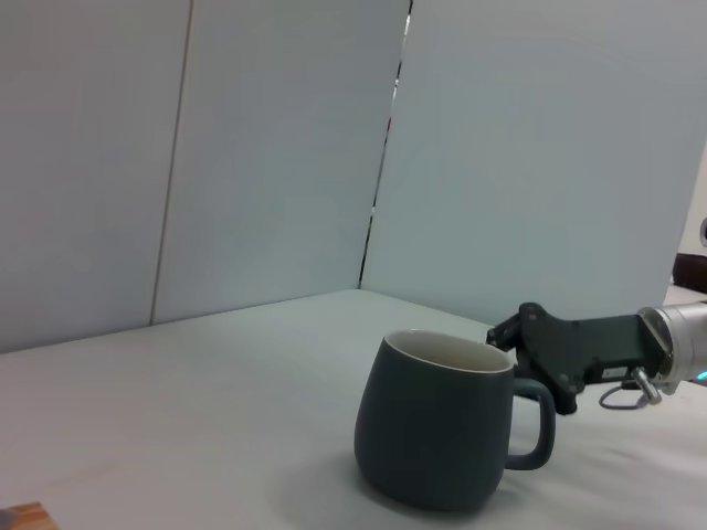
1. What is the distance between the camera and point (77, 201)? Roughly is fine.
It's about 54 centimeters away.
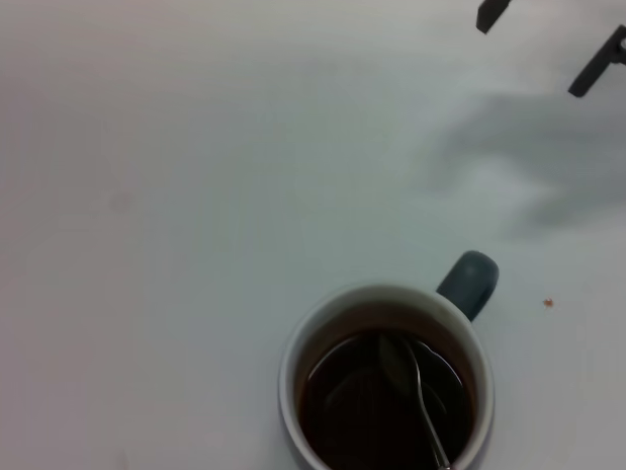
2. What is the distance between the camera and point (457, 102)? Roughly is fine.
It's about 37 centimeters away.
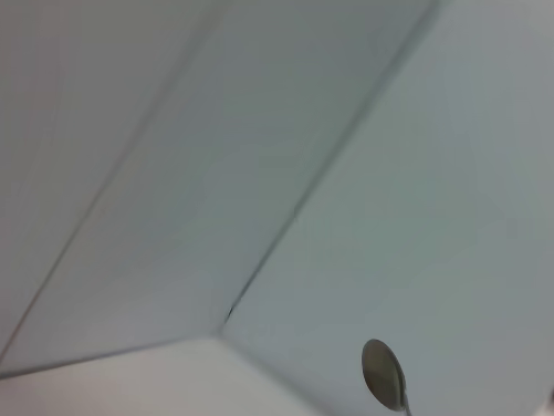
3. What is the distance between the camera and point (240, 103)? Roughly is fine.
It's about 62 centimeters away.
